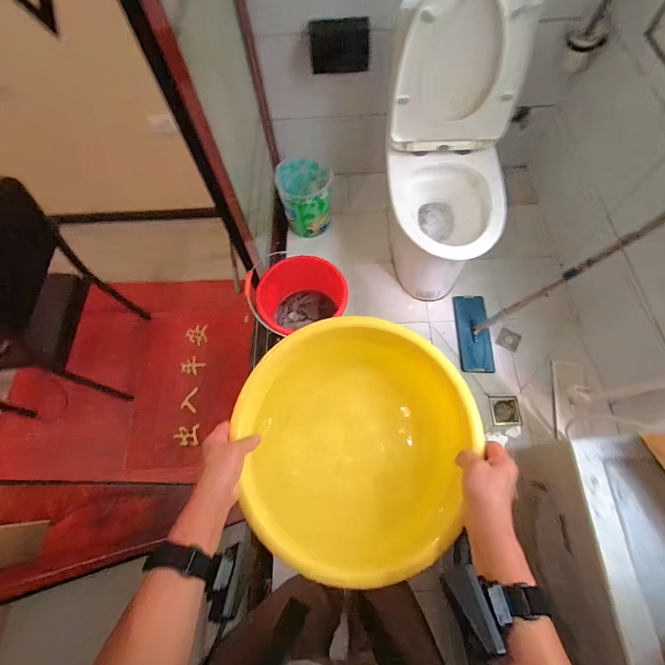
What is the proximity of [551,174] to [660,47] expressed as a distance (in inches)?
20.52

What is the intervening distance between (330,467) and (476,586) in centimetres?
27.0

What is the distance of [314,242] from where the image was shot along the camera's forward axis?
1.64 meters

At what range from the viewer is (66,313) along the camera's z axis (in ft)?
4.48

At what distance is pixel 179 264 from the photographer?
165.9 cm

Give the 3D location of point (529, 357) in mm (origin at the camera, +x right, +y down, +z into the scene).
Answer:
(775, 100, 1350)

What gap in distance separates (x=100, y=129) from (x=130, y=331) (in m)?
0.85

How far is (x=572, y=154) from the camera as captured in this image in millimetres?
1391

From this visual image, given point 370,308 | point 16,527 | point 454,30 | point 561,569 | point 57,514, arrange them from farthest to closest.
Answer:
point 370,308 > point 454,30 > point 561,569 > point 57,514 > point 16,527

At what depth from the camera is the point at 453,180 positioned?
1303 mm

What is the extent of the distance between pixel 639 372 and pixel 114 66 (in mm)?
2222

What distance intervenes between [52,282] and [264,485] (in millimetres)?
1251

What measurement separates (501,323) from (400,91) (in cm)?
94.1

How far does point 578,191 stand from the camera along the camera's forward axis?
4.469ft

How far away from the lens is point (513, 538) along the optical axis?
0.36 m

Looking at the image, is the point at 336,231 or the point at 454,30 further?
the point at 336,231

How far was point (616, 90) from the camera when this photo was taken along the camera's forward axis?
46.10 inches

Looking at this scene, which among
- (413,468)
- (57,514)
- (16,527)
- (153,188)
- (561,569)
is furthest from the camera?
(153,188)

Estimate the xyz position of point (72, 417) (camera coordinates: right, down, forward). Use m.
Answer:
(-1.027, 0.336, 1.353)

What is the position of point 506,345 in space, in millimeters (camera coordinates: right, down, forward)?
(706, 54, 1396)

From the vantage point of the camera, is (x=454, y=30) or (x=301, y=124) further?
(x=301, y=124)

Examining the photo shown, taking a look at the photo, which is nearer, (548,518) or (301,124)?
(548,518)

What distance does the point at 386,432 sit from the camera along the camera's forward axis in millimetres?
566
